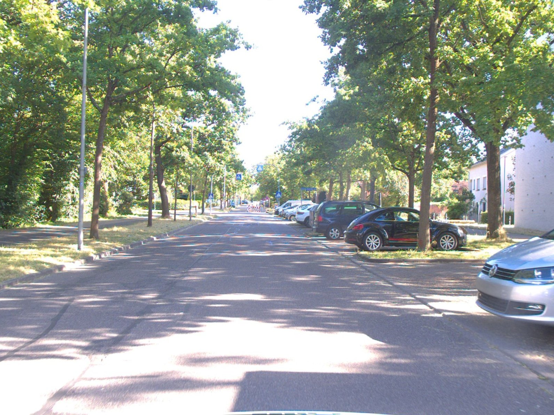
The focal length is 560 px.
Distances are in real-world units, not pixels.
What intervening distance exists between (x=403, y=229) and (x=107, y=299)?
12.0 meters

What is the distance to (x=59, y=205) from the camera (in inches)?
1434

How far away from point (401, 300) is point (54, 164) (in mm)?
31517

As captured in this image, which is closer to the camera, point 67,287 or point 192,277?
point 67,287

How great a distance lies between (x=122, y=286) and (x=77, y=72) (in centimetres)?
1069

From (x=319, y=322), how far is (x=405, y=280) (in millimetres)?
4718

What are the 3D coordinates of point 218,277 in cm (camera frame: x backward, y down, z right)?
(-1175, 141, -124)

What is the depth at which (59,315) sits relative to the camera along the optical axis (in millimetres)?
7745

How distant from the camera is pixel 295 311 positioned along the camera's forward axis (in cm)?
808

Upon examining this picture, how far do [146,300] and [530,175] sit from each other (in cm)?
3949

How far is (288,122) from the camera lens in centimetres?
2964

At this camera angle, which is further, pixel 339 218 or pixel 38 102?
pixel 339 218

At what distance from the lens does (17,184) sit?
26.9 metres

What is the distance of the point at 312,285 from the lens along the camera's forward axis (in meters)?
10.9

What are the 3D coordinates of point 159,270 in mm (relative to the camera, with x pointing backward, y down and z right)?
(-13212, 1419, -2794)

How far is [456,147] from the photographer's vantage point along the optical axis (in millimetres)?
30193

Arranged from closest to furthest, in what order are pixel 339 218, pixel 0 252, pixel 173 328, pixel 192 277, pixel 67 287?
pixel 173 328
pixel 67 287
pixel 192 277
pixel 0 252
pixel 339 218

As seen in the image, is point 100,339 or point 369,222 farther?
point 369,222

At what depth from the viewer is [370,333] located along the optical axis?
675 centimetres

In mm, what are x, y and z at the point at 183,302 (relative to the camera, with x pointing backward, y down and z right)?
(-8801, 1427, -1478)

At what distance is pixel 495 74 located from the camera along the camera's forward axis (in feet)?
55.9

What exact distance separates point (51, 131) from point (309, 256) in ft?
50.6

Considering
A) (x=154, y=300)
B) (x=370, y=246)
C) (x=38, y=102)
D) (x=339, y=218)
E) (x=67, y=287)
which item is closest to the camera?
(x=154, y=300)
